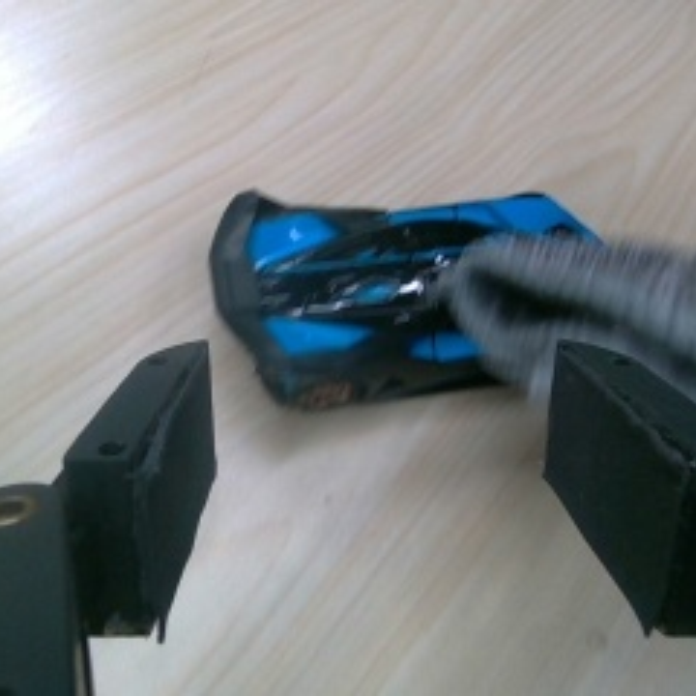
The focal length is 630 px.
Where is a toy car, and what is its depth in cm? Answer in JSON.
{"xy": [363, 297], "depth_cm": 19.5}
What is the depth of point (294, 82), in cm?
28.9
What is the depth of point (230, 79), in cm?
28.5
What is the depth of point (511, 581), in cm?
18.4
